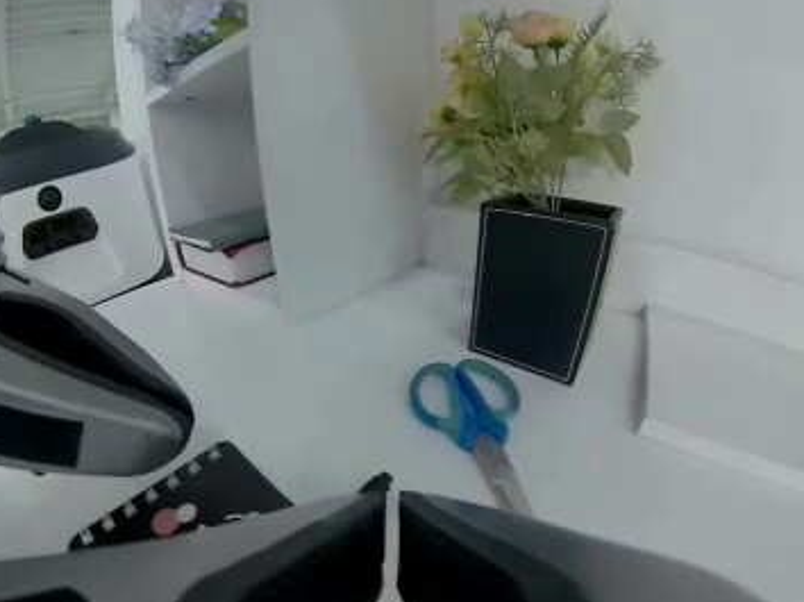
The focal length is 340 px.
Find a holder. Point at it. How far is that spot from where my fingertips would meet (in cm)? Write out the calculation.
Where the fingertips would meet: pixel (372, 488), depth ≈ 10.7 cm
Holder: pixel (546, 291), depth ≈ 21.6 cm
Forward = object depth − fingertip depth = 21.6 − 10.7 = 10.9 cm
Right of the fingertips ≈ 10.8 cm
Down from the fingertips ≈ -7.6 cm
Distance = √(forward² + right² + down²) = √(10.9² + 10.8² + (-7.6)²) = 17.1 cm
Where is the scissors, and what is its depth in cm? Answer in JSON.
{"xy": [466, 405], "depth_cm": 20.7}
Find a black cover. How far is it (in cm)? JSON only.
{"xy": [164, 507], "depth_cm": 13.7}
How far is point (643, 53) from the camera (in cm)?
22.4
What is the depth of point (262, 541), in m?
0.07
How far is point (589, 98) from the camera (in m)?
0.24
